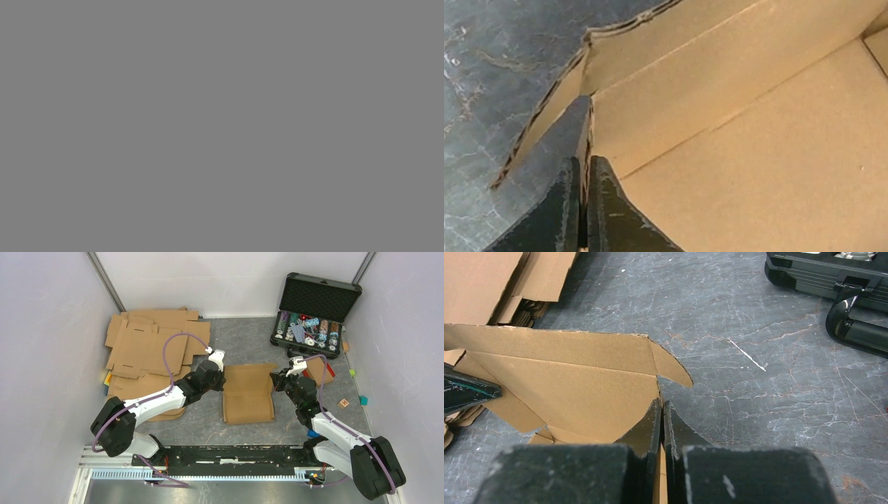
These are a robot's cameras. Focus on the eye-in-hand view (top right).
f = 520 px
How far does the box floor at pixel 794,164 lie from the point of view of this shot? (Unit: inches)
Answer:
11.3 inches
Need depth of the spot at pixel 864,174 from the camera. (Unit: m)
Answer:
0.302 metres
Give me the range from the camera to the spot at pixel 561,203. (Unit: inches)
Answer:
4.1 inches
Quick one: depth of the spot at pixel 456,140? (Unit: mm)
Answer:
232 millimetres
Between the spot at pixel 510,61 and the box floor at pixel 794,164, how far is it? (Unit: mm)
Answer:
158 millimetres
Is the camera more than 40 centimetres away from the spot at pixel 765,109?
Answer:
No
